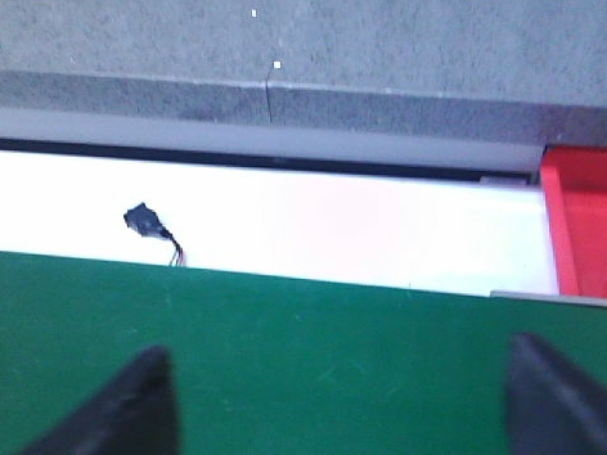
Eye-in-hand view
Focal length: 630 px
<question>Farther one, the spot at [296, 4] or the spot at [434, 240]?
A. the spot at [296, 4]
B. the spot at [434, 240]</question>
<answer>A.</answer>
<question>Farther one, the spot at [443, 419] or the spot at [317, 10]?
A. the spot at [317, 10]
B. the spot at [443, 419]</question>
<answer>A.</answer>
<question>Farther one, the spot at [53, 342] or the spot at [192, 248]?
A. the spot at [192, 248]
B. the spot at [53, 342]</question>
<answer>A.</answer>
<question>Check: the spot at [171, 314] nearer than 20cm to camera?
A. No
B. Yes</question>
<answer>A.</answer>
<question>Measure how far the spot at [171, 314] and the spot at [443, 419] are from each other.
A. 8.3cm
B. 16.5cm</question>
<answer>B.</answer>
